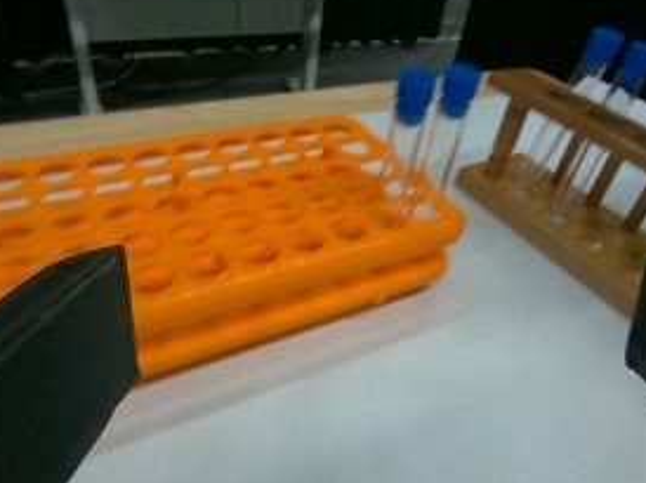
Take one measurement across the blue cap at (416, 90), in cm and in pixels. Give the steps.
Physical size ≈ 2.1 cm
Opposite edges: (416, 69), (416, 123)
Apparent size = 123 − 69 = 54 px
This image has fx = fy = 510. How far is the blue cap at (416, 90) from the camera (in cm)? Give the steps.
Depth = focal length × physical size ÷ apparent size = 510 × 2.1 ÷ 54 = 19.8 cm
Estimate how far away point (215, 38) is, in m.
2.127
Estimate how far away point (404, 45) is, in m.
2.577
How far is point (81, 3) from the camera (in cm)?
143.3
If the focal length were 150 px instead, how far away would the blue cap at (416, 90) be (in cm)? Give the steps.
Depth = focal length × physical size ÷ apparent size = 150 × 2.1 ÷ 54 = 5.8 cm
